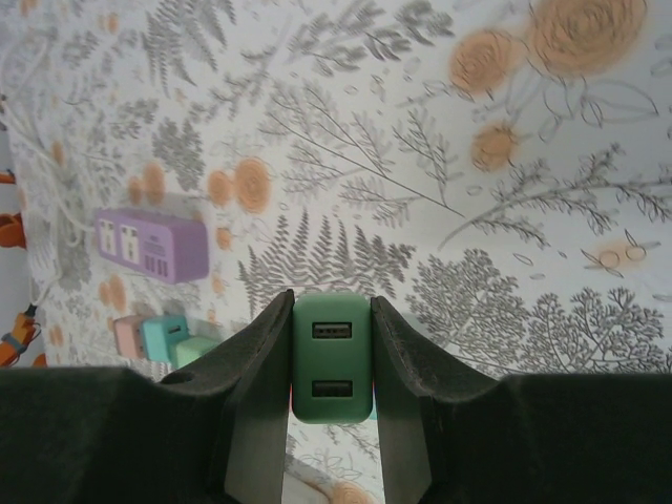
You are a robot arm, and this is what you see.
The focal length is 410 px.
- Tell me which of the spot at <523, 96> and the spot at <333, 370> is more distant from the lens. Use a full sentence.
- Given the spot at <523, 96> and the spot at <333, 370>, the farther one from the lens is the spot at <523, 96>.
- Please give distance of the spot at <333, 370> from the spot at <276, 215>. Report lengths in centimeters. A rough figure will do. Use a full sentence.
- A straight line from the spot at <333, 370> to the spot at <276, 215> would be 18 cm long.
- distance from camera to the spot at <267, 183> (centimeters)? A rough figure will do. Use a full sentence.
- Looking through the camera, the spot at <267, 183> is about 29 cm away.
